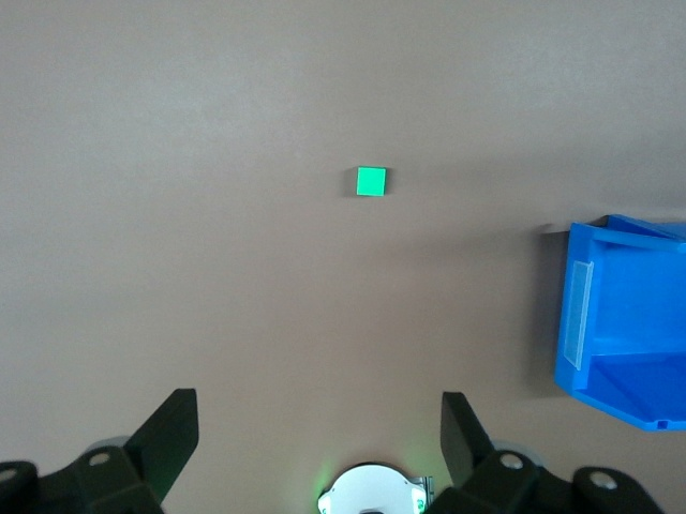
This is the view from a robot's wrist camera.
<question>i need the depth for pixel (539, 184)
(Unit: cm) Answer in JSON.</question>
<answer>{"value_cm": 57.5}</answer>
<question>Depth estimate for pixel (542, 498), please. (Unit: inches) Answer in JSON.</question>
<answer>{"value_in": 3.9}</answer>
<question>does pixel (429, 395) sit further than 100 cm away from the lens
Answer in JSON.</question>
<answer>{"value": false}</answer>
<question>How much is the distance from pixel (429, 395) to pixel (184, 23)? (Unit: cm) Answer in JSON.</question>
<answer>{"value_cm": 63.5}</answer>
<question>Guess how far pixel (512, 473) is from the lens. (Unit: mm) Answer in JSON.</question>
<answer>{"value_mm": 100}</answer>
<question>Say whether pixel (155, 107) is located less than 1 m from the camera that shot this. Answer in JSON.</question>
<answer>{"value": true}</answer>
